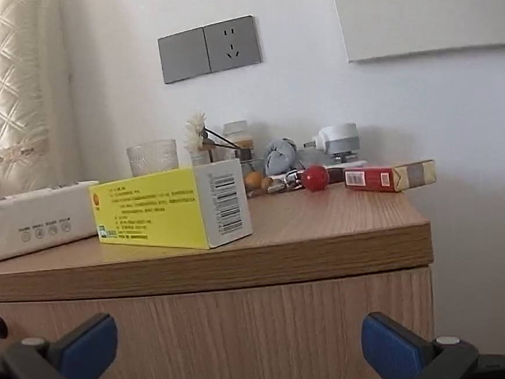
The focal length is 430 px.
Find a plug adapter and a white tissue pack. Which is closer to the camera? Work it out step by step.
Plug adapter: at (340, 141), depth ≈ 61.1 cm
White tissue pack: at (33, 225), depth ≈ 38.8 cm
Compare the depths: 38.8 < 61.1
Closer: white tissue pack
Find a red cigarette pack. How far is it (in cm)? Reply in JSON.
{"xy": [389, 177], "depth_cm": 35.3}
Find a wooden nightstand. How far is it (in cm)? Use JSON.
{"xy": [233, 263], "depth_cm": 25.7}
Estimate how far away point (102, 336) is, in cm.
12.0
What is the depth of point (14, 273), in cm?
30.6
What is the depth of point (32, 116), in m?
0.653
